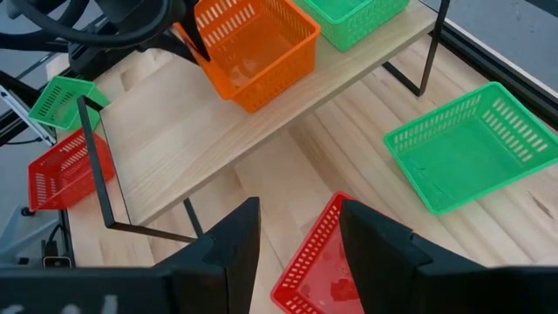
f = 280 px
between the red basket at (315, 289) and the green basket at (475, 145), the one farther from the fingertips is the green basket.
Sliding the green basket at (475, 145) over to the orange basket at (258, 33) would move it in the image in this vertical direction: up.
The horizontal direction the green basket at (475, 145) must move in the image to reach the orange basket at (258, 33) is left.
